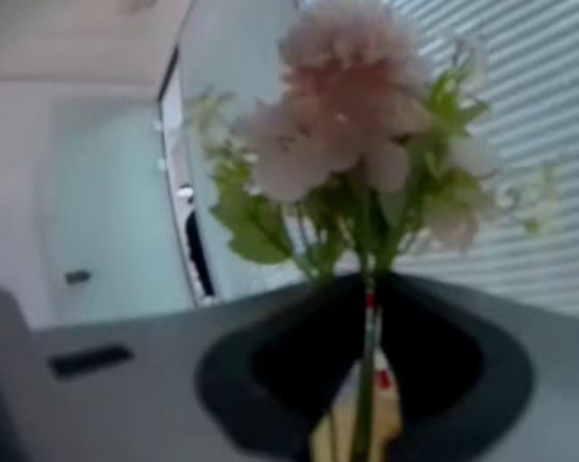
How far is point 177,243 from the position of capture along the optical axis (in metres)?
2.280

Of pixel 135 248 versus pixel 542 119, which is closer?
pixel 542 119

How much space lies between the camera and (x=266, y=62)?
685 mm

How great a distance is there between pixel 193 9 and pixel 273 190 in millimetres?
1657

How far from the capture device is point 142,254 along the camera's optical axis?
7.204ft

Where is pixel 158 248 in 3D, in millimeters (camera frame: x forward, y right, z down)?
(2233, -1051, 174)

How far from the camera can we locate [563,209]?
22.9 cm

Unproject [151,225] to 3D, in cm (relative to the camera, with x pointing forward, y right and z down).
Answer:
(221.9, -111.8, -0.2)

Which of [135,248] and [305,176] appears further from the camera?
[135,248]

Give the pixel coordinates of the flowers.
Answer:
(353,131)

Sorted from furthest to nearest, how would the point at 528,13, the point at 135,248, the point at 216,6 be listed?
1. the point at 135,248
2. the point at 216,6
3. the point at 528,13

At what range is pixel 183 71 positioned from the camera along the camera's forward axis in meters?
1.389

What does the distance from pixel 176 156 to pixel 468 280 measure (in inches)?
94.39

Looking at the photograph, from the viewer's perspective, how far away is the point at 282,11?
1.906 feet

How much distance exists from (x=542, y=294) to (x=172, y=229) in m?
2.373

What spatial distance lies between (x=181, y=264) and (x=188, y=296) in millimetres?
257

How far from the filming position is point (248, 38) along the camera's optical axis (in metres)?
0.743

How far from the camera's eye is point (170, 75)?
6.191 ft
